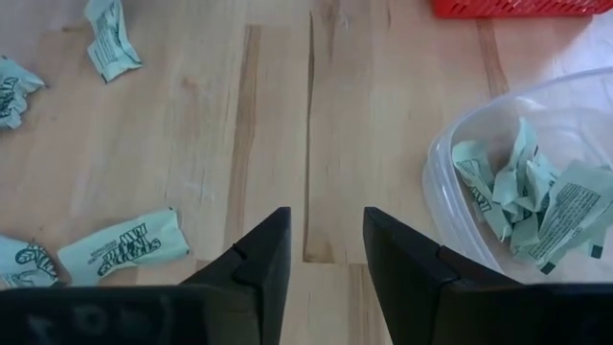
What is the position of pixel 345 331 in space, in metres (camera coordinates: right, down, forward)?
(0.021, 0.082, 0.159)

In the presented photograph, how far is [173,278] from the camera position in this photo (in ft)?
0.54

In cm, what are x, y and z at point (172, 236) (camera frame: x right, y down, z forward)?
(-7.0, 3.5, 16.6)

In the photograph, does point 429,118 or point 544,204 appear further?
point 429,118

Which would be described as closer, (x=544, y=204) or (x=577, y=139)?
(x=544, y=204)

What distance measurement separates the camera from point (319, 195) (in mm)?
180

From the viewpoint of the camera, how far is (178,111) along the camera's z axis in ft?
0.63

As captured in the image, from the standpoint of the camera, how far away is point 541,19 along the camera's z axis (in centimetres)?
22.4

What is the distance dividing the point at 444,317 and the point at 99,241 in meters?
0.17

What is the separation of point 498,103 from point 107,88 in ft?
0.82

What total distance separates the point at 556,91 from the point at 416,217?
0.13 m

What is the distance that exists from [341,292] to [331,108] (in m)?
0.11

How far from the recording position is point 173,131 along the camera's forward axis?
0.19 m

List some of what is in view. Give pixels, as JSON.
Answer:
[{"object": "red basket", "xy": [518, 8]}, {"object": "clear tub", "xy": [460, 144]}]

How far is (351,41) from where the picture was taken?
0.695ft

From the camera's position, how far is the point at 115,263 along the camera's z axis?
160mm

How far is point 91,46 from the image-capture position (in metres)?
0.20

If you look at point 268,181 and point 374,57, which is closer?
point 268,181
